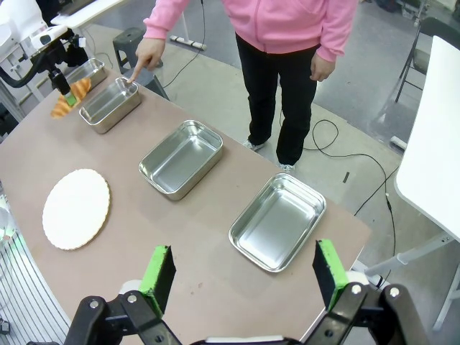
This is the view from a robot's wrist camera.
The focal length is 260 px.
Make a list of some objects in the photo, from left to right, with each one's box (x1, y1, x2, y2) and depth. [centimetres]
1. white round board: [42, 169, 110, 250], 58.6 cm
2. rectangular metal tray: [66, 58, 107, 91], 88.4 cm
3. rectangular metal tray: [80, 78, 141, 134], 76.5 cm
4. dark gray plastic stool: [113, 27, 163, 74], 204.3 cm
5. rectangular metal tray: [139, 120, 223, 201], 63.1 cm
6. rectangular metal tray: [229, 173, 326, 272], 53.9 cm
7. white table: [358, 37, 460, 330], 56.3 cm

